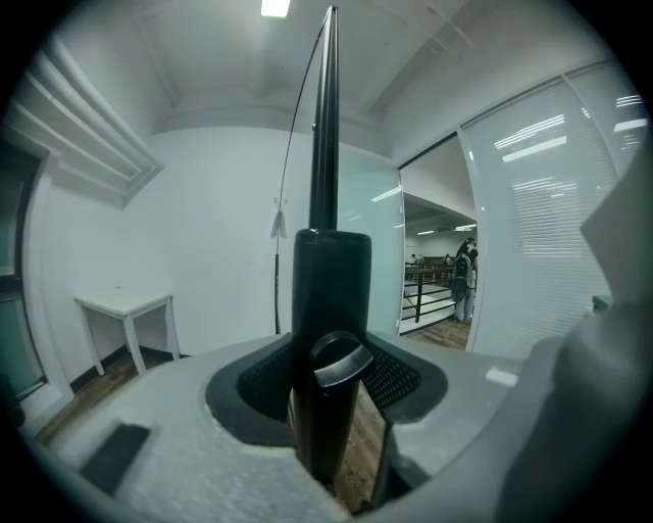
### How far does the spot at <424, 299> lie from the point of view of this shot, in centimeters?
Close to 245.2 centimeters.

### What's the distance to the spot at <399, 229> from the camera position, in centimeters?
I'd say 171.3 centimeters.

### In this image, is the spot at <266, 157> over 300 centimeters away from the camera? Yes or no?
No.

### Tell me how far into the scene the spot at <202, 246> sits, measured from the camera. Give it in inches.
That's 46.8 inches.

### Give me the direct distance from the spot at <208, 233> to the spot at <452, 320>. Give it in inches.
Close to 155.8 inches.

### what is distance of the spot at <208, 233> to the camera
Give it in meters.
Close to 1.202 meters.

